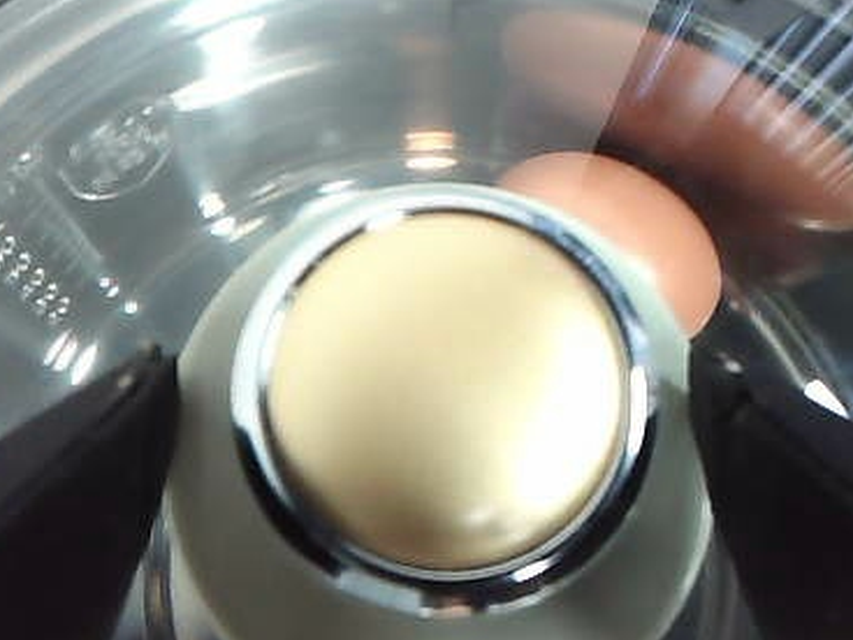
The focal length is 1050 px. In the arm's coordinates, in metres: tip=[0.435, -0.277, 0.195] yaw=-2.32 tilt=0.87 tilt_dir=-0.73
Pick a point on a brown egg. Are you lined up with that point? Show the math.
Brown egg: pixel (608, 195)
Going straight down, the gripper lands at: (431, 376)
Error right in the picture ≈ 0.038 m
Error up in the picture ≈ 0.069 m
Picture right, in the arm's axes = (cos(yaw), sin(yaw)) = (cos(-2.32), sin(-2.32)) = (-0.681, -0.732)
Picture up, in the arm's axes = (-sin(yaw), cos(yaw)) = (0.732, -0.681)
Move = error right × picture right + error up × picture up = 0.038 × (-0.681, -0.732) + 0.069 × (0.732, -0.681) = (0.025, -0.075) m
Target = tip + move = (0.435, -0.277) + (0.025, -0.075) = (0.460, -0.352) m
Distance to move = √(0.025² + (-0.075)²) = 0.079 m
Lined up (within 0.02 m)? 0.079 ≥ 0.02, so no
